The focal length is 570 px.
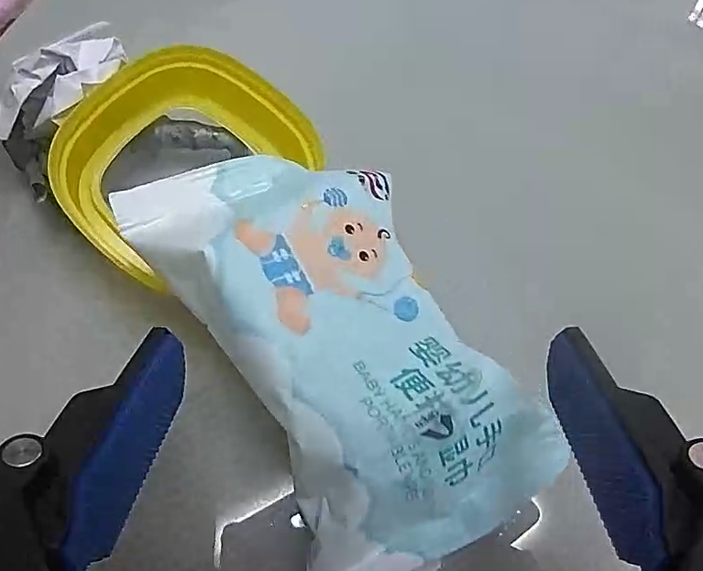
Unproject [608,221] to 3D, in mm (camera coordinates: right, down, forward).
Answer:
(88, -20, 179)

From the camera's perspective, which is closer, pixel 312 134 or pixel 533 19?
pixel 312 134

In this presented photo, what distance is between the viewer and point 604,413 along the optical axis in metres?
0.09

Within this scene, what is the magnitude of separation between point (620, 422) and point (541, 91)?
0.17m

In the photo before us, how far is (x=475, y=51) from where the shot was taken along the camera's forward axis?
219 mm

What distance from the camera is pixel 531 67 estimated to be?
0.712ft

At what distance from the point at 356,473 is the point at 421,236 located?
89 millimetres

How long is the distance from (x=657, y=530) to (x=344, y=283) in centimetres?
7.5

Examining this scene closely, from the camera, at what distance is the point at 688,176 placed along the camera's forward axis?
7.61 inches

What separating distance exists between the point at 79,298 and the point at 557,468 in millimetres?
138

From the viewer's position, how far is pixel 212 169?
0.408ft

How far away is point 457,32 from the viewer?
8.83 inches

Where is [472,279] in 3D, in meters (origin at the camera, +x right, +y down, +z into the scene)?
(0.036, -0.002, 0.165)

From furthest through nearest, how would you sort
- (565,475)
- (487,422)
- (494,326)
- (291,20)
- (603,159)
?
(291,20) > (603,159) > (494,326) > (565,475) > (487,422)

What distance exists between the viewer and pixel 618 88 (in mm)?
215

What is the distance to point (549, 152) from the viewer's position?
7.59 inches

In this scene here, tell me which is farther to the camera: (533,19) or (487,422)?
(533,19)

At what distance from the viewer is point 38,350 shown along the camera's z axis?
5.62 inches

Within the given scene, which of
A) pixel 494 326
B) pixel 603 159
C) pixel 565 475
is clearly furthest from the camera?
pixel 603 159

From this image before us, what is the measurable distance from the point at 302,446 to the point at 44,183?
0.12m

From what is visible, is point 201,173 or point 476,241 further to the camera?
point 476,241

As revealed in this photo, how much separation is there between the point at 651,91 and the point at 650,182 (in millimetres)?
60

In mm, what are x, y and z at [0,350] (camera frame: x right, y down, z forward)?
(-102, 22, 141)
